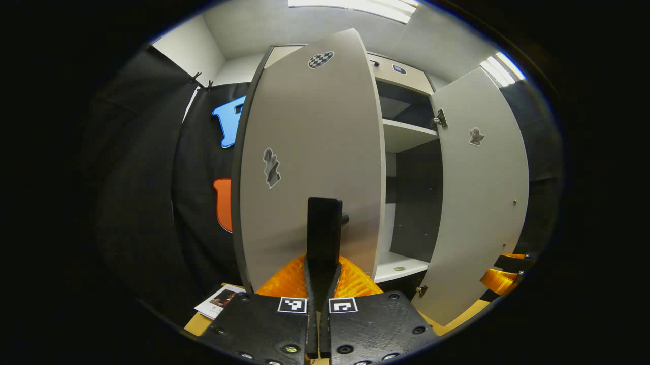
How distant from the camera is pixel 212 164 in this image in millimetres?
599

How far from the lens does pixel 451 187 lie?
277 mm

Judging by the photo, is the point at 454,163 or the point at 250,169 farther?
the point at 454,163

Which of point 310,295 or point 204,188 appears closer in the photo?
point 310,295

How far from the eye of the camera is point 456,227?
0.809ft

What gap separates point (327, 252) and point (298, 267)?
2.8 centimetres

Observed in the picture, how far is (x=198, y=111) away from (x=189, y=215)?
0.62 m

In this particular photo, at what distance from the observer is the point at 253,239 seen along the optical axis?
8.61 inches

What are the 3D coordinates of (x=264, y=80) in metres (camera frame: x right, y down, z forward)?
(-0.113, -0.225, 0.233)

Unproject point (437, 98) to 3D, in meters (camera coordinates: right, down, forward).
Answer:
(0.285, -0.245, 0.274)

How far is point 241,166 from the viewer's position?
23.5 centimetres

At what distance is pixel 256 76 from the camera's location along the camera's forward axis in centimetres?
23.4

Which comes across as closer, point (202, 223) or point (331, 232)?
point (331, 232)

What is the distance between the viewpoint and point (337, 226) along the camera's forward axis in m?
0.11

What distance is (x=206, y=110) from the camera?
1.974 ft

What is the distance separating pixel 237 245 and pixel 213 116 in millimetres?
761

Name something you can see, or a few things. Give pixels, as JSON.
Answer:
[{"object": "printed card", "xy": [219, 301]}]

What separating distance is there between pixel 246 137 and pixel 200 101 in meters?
0.81
